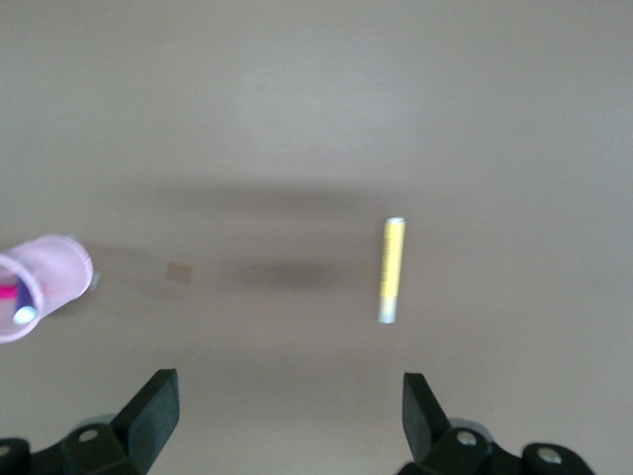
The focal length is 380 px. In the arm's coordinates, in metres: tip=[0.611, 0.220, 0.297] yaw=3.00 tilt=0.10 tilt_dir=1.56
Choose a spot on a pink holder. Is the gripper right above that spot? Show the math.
Pink holder: at (51, 264)
Going straight down, the gripper lands at: (303, 236)
Gap right in the picture ≈ -0.264 m
Gap up in the picture ≈ -0.012 m
Picture right, in the arm's axes = (cos(yaw), sin(yaw)) = (cos(3.00), sin(3.00)) = (-0.990, 0.141)
Picture up, in the arm's axes = (-sin(yaw), cos(yaw)) = (-0.141, -0.990)
Move = gap right × picture right + gap up × picture up = -0.264 × (-0.990, 0.141) + (-0.012) × (-0.141, -0.990) = (0.263, -0.025) m
New position = tip + move = (0.611, 0.220) + (0.263, -0.025) = (0.874, 0.195) m
Length of the move = √(0.263² + (-0.025)²) = 0.264 m
Lined up (within 0.02 m)? 0.264 ≥ 0.02, so no
